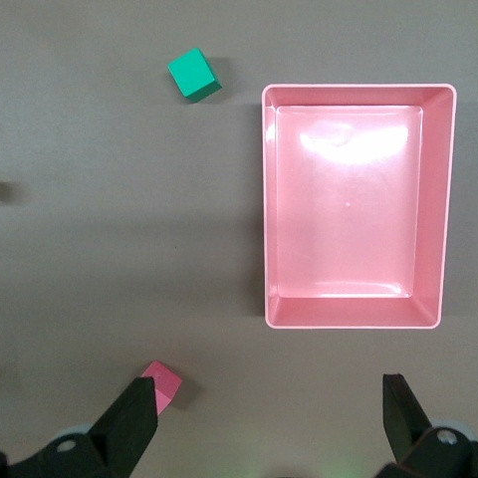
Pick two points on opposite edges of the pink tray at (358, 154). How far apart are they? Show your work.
Actual span ≈ 32.6 cm
Edge pixels: (359, 85), (359, 327)
Apparent span = 327 − 85 = 242 px
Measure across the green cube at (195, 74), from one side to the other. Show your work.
Actual span ≈ 5.0 cm
Edge pixels: (178, 85), (210, 66)
Apparent span = √((210 − 178)² + (85 − 66)²) = 37 px
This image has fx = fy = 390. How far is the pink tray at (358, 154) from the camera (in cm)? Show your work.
Depth = focal length × actual span ÷ apparent span = 390 × 32.6 ÷ 242 = 52.5 cm
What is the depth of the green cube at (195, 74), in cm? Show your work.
Depth = focal length × actual span ÷ apparent span = 390 × 5.0 ÷ 37 = 52.7 cm
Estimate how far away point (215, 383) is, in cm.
66.5
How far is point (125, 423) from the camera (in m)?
0.122
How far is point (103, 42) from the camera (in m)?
0.557
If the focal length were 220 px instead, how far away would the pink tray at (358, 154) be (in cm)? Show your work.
Depth = focal length × actual span ÷ apparent span = 220 × 32.6 ÷ 242 = 29.6 cm
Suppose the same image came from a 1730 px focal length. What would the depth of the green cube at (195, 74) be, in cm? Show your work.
Depth = focal length × actual span ÷ apparent span = 1730 × 5.0 ÷ 37 = 233.8 cm
